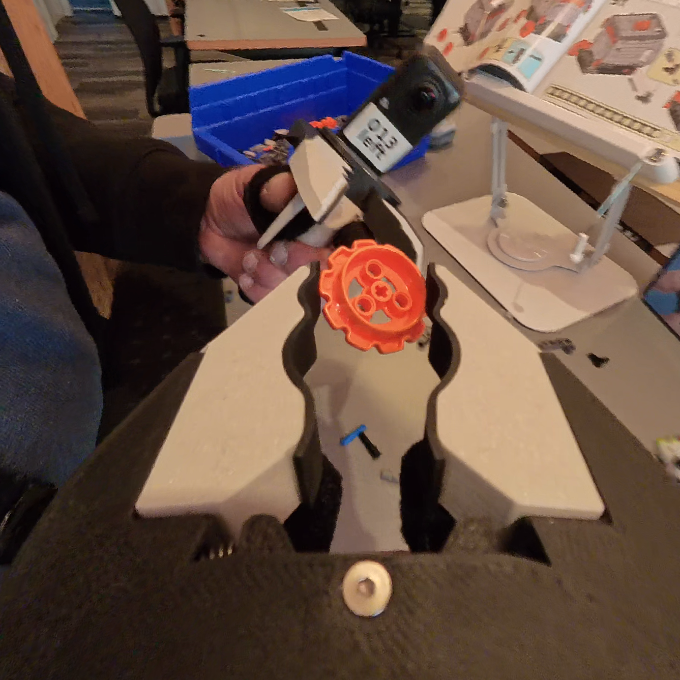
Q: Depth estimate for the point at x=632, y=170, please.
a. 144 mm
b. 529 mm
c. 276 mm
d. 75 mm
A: c. 276 mm
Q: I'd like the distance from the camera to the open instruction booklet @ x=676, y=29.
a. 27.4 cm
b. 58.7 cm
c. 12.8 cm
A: a. 27.4 cm
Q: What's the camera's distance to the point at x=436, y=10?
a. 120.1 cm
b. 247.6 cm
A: b. 247.6 cm
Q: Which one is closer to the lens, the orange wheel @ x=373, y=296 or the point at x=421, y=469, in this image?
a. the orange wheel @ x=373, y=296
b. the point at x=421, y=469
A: a. the orange wheel @ x=373, y=296
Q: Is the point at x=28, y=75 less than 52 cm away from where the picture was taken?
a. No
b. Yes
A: b. Yes
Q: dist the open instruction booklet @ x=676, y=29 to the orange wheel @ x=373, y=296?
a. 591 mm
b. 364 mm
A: b. 364 mm
